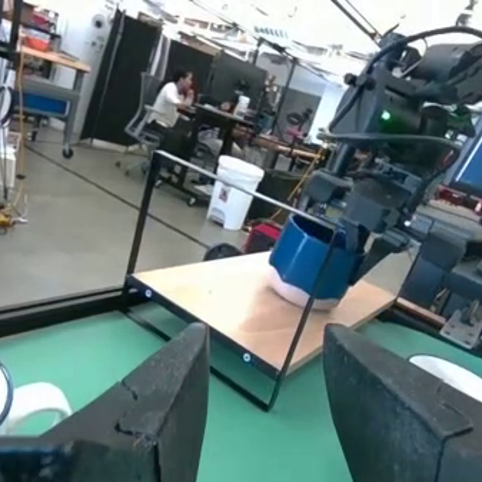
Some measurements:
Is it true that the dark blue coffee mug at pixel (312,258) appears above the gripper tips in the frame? Yes.
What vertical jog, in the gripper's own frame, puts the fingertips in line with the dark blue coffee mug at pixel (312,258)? 12.5 cm down.
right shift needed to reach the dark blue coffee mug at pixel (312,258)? Yes.
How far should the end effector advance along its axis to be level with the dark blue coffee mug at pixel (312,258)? Approx. 41.4 cm.
